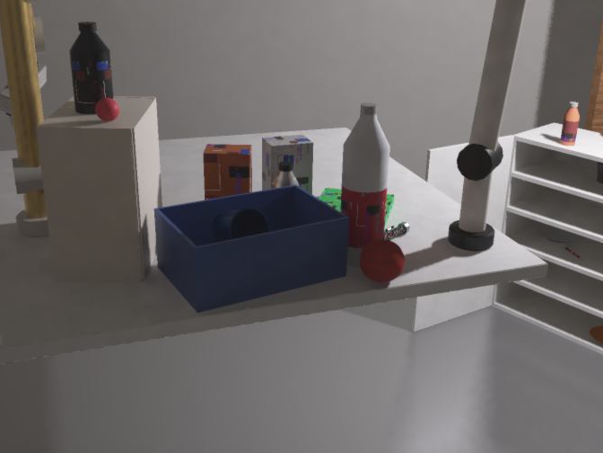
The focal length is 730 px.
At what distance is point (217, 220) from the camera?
4.507 ft

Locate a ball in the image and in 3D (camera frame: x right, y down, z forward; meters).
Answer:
(107,110), at (-0.328, -0.197, 1.253)

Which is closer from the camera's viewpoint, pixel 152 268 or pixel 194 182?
pixel 152 268

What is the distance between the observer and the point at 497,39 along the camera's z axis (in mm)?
1352

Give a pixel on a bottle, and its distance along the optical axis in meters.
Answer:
[364, 182], 1.356 meters

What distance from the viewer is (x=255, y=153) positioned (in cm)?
210.1

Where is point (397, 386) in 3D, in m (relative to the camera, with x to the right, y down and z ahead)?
(0.340, 0.562, 2.573)

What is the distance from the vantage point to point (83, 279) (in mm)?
1342

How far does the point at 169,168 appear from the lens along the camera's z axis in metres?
1.957

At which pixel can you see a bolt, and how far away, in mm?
(397, 230), 1554 mm

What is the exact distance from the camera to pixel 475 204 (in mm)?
1482

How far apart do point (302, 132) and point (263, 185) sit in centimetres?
69.2

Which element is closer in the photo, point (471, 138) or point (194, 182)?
point (471, 138)

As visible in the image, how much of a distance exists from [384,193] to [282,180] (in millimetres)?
248

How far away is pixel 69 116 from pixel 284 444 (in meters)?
1.355

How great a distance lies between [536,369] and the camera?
2.676 m

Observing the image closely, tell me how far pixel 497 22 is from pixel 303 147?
0.485 metres

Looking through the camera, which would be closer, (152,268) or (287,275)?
(287,275)

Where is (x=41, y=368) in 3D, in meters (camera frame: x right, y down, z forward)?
(-0.924, 0.506, 2.645)

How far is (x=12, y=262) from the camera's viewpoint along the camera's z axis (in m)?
1.420
